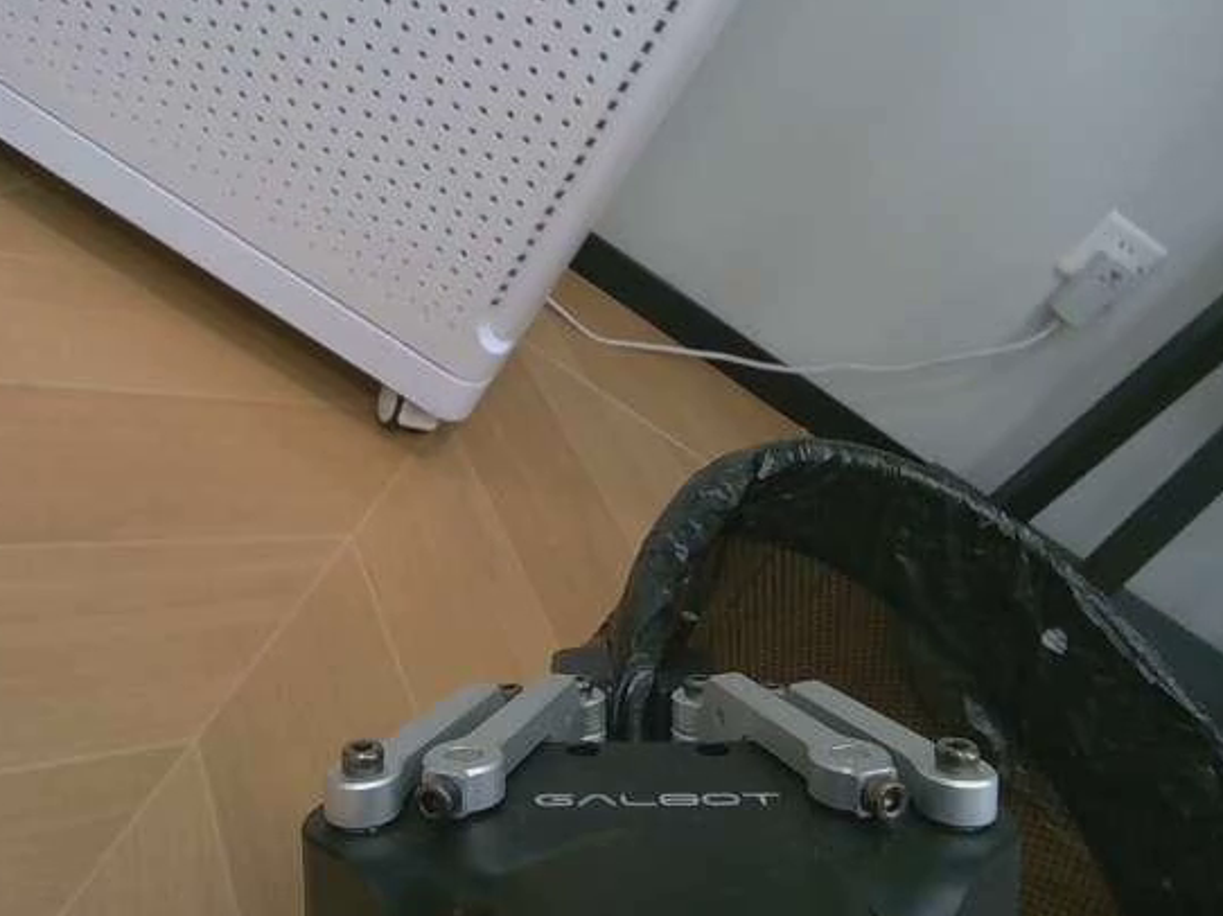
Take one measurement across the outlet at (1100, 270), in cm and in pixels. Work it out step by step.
Real span ~ 7.5 cm
Endpoints: (1078, 246), (1122, 294)
Span in pixels = sqrt((1122 - 1078)**2 + (294 - 246)**2) = 65 px
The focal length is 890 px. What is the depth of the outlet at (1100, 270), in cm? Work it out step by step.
Distance from the camera = focal length * real span / span in pixels = 890 * 7.5 / 65 = 102.7 cm
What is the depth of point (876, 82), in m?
1.004
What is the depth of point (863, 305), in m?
1.135
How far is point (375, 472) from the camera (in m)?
0.732
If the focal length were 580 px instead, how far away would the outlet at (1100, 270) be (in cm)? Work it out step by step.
Distance from the camera = focal length * real span / span in pixels = 580 * 7.5 / 65 = 66.9 cm
